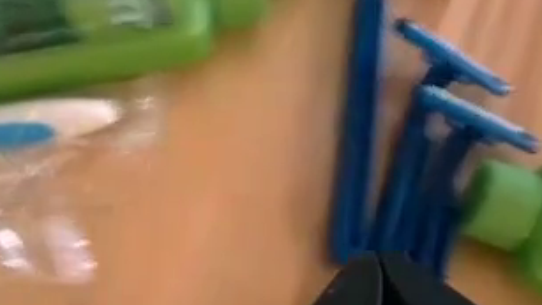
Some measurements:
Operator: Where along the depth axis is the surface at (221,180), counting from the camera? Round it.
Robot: approx. 0.16 m
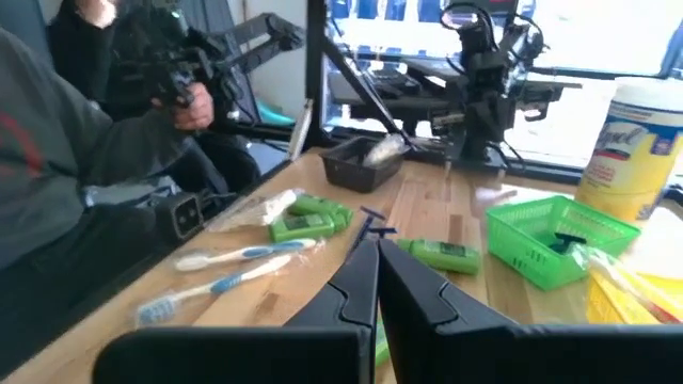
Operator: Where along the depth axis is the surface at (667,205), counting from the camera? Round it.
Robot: approx. 0.63 m
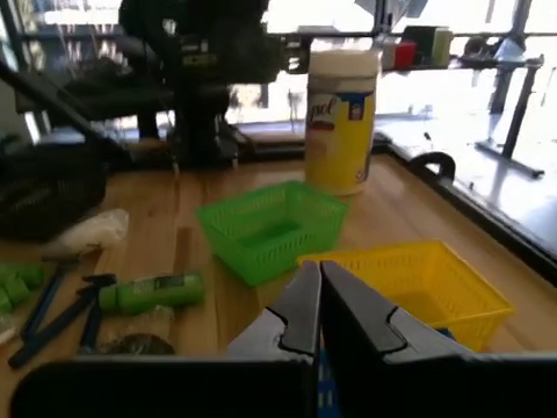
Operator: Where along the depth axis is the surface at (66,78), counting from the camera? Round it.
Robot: approx. 0.98 m
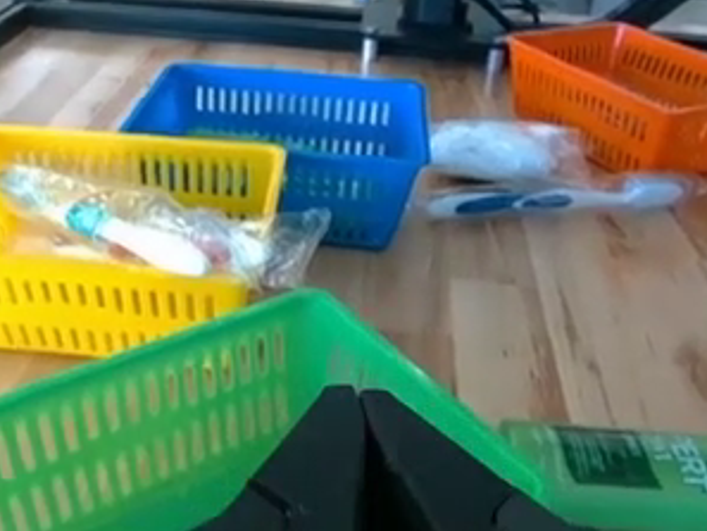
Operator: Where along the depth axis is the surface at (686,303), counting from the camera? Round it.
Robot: approx. 0.40 m
